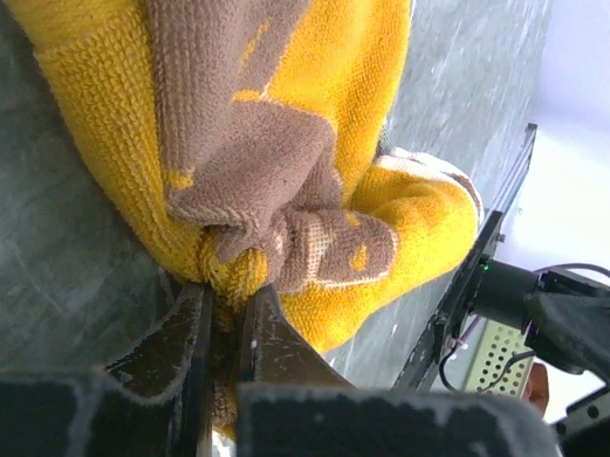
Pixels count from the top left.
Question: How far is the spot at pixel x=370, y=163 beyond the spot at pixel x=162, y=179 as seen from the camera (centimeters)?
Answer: 7.3 cm

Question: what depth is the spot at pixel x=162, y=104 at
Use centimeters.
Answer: 9.6 cm

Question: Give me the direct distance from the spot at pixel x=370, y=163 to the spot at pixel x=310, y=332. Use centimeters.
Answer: 6.4 cm

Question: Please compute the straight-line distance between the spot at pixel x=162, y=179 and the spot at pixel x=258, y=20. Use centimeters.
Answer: 4.1 cm

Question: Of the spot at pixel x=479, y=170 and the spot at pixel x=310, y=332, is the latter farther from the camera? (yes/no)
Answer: no

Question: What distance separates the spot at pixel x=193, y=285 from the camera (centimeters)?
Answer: 12.4 cm

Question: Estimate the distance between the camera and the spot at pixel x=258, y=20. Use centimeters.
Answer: 11.1 cm

